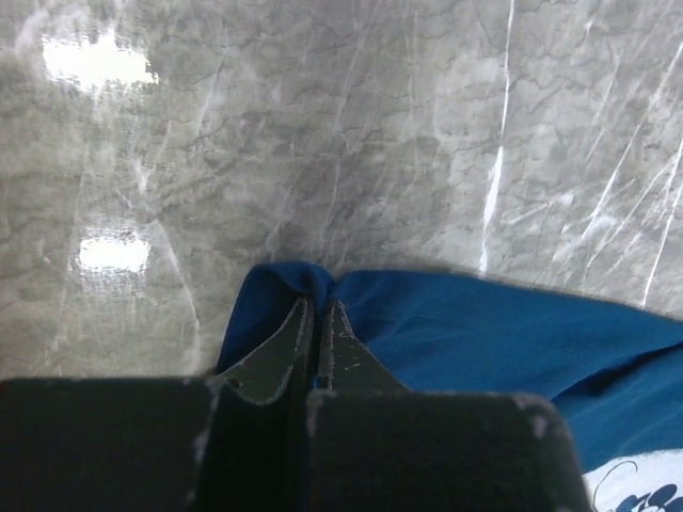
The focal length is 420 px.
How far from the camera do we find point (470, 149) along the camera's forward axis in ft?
0.523

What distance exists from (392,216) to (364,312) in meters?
0.042

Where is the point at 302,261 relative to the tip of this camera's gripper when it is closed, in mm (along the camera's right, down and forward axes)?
(-8, -17, 8)

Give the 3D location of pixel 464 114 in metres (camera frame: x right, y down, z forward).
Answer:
(0.046, -0.053, 0.153)

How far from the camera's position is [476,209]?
17.2 centimetres

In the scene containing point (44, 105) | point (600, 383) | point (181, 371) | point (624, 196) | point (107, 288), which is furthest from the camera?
point (600, 383)

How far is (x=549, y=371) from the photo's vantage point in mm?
218

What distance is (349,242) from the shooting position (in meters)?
0.161

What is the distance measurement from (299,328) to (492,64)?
115mm

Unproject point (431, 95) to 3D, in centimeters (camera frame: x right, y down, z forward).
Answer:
(3.2, -5.7, 14.6)

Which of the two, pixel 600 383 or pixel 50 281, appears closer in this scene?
pixel 50 281

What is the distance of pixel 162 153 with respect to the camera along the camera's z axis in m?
0.129

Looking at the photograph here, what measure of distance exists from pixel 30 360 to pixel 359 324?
120mm

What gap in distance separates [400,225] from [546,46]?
0.084 metres

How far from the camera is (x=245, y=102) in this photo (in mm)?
130

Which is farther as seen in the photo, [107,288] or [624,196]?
[624,196]

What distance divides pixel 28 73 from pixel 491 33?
5.64 inches

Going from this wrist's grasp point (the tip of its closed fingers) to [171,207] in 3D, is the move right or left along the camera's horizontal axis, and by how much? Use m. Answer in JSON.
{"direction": "left", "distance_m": 0.049}

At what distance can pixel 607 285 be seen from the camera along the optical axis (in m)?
0.214

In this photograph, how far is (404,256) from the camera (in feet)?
0.561

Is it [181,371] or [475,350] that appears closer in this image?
[181,371]

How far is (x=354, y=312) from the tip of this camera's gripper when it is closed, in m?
0.026

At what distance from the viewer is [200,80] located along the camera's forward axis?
0.124 meters

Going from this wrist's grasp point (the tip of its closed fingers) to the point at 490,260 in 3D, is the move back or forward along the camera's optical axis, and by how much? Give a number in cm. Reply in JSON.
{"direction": "forward", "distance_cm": 3.5}

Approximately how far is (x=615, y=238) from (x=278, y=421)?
0.210 meters

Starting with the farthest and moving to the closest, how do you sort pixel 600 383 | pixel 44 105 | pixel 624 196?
pixel 600 383
pixel 624 196
pixel 44 105

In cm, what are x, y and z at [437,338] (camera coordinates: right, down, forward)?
(4.4, 3.6, 19.1)
